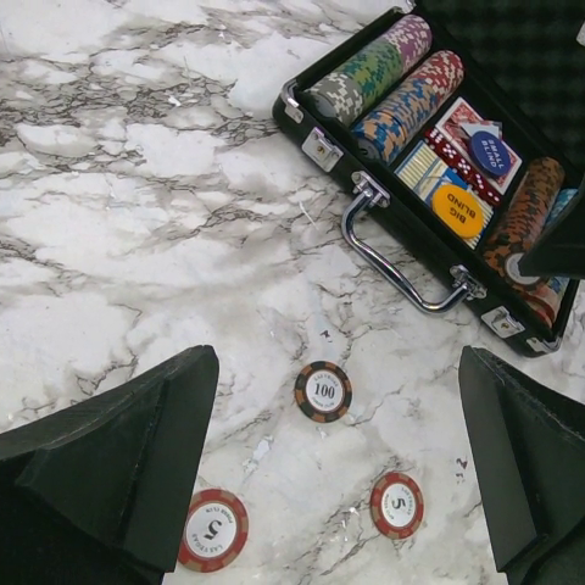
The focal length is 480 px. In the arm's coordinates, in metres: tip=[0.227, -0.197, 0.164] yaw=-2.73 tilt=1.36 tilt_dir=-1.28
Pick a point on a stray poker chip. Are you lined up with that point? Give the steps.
Stray poker chip: at (396, 496)
Going straight down, the gripper lands at: (215, 436)
Error right in the image ~ 0.120 m
Error up in the image ~ -0.027 m
Image right, in the arm's axes = (cos(yaw), sin(yaw)) = (cos(-2.73), sin(-2.73)) = (-0.916, -0.400)
Image up, in the arm's axes = (-sin(yaw), cos(yaw)) = (0.400, -0.916)
Move = error right * image right + error up * image up = 0.120 * (-0.916, -0.400) + (-0.027) * (0.400, -0.916) = (-0.121, -0.023) m
Target = tip + move = (0.227, -0.197) + (-0.121, -0.023) = (0.106, -0.220) m
Distance to move = sqrt((-0.121)**2 + (-0.023)**2) = 0.123 m
Lined up (within 0.02 m)? 0.123 >= 0.02, so no
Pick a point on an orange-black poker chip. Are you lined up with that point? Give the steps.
Orange-black poker chip: at (323, 386)
Going straight down, the gripper lands at: (215, 436)
Error right in the image ~ 0.064 m
Error up in the image ~ 0.037 m
Image right, in the arm's axes = (cos(yaw), sin(yaw)) = (cos(-2.73), sin(-2.73)) = (-0.916, -0.400)
Image up, in the arm's axes = (-sin(yaw), cos(yaw)) = (0.400, -0.916)
Move = error right * image right + error up * image up = 0.064 * (-0.916, -0.400) + 0.037 * (0.400, -0.916) = (-0.044, -0.059) m
Target = tip + move = (0.227, -0.197) + (-0.044, -0.059) = (0.183, -0.256) m
Distance to move = sqrt((-0.044)**2 + (-0.059)**2) = 0.074 m
Lined up (within 0.02 m)? 0.074 >= 0.02, so no
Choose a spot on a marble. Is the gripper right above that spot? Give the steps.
Marble: at (148, 222)
Going straight down, the gripper lands at: (215, 436)
Error right in the image ~ -0.059 m
Error up in the image ~ 0.124 m
Image right, in the arm's axes = (cos(yaw), sin(yaw)) = (cos(-2.73), sin(-2.73)) = (-0.916, -0.400)
Image up, in the arm's axes = (-sin(yaw), cos(yaw)) = (0.400, -0.916)
Move = error right * image right + error up * image up = -0.059 * (-0.916, -0.400) + 0.124 * (0.400, -0.916) = (0.104, -0.090) m
Target = tip + move = (0.227, -0.197) + (0.104, -0.090) = (0.331, -0.287) m
Distance to move = sqrt(0.104**2 + (-0.090)**2) = 0.138 m
Lined up (within 0.02 m)? 0.138 >= 0.02, so no
